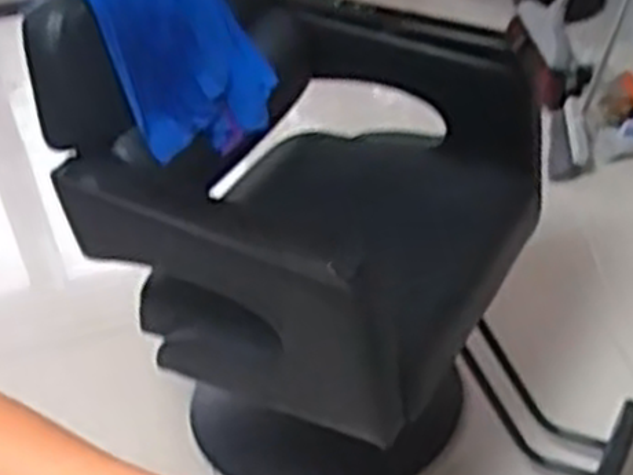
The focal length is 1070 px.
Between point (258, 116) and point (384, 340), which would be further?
point (258, 116)

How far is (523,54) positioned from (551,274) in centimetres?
56.0

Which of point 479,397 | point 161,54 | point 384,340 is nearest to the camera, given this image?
point 384,340

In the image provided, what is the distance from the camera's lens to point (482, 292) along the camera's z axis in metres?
1.538

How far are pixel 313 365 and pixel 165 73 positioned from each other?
469mm

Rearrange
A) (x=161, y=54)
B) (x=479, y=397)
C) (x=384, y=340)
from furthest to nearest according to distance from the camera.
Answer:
(x=479, y=397)
(x=161, y=54)
(x=384, y=340)

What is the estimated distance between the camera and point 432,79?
5.759ft

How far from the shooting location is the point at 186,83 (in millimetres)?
1535

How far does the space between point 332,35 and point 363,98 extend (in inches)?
4.52

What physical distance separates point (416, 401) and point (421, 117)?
547 millimetres

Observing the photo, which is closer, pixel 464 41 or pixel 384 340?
pixel 384 340

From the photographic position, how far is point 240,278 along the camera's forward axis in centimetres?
139.3

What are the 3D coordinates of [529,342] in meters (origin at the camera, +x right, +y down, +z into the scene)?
(0.403, 0.201, 2.025)

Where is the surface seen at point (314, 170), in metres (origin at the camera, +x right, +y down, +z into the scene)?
(-0.004, -0.113, 1.853)

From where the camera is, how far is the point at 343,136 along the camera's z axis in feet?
6.053

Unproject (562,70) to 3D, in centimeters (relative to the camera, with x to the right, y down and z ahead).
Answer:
(57.6, -38.6, 255.1)

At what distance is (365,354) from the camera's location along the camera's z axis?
137.8 cm

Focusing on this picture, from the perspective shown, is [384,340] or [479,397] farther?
[479,397]

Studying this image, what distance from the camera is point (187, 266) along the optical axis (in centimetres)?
144.9

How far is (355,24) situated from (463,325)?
1.800 ft

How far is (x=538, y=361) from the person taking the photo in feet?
6.459

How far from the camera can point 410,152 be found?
1826mm
